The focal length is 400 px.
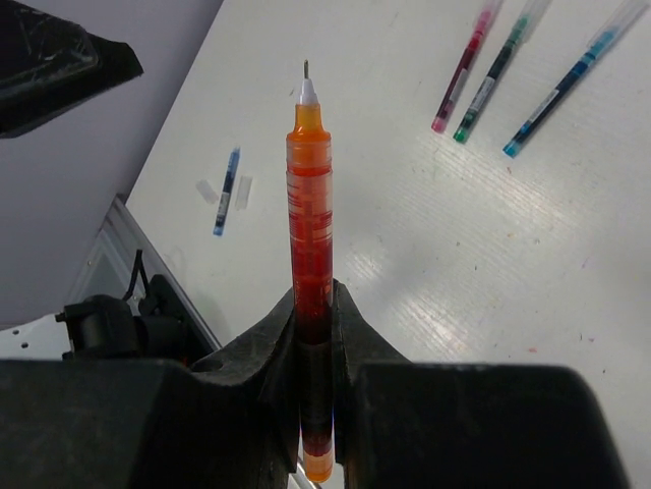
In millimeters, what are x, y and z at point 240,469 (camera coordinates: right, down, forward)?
(-14, 34, 59)

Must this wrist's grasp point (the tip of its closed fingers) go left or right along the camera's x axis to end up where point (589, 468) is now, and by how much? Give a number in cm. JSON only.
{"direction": "right", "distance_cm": 2.5}

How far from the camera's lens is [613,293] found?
0.29 m

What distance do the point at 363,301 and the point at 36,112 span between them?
302 millimetres

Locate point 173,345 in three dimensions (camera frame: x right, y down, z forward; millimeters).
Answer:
(-206, 133, 512)

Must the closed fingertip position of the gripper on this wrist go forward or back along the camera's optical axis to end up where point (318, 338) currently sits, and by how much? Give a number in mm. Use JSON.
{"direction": "back", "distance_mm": 48}

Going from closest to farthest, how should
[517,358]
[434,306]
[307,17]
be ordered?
[517,358]
[434,306]
[307,17]

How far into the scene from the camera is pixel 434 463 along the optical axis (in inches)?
1.20

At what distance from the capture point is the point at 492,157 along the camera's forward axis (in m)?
0.35

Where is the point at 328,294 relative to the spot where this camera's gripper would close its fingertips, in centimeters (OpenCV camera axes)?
(0.4, -0.6, -5.2)

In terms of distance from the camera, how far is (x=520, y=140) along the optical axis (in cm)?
33.0

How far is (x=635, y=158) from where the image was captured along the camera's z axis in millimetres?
289

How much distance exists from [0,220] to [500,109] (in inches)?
27.44

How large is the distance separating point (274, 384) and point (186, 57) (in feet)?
2.23

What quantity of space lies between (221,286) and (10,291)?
1.403ft

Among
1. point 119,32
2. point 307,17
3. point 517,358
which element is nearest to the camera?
point 517,358

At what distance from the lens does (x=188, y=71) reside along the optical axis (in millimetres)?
644

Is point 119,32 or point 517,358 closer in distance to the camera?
point 517,358

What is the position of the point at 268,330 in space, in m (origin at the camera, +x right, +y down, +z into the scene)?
(-0.016, 0.022, 0.099)

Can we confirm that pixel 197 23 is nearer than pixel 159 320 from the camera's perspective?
No

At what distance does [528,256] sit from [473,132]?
120 mm

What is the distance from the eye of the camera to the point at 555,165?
318 mm

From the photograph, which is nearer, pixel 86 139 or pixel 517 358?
pixel 517 358

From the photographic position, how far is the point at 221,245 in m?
0.53

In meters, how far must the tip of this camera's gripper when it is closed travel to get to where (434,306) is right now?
0.24

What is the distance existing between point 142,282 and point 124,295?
0.04m

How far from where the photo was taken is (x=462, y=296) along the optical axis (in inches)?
13.73
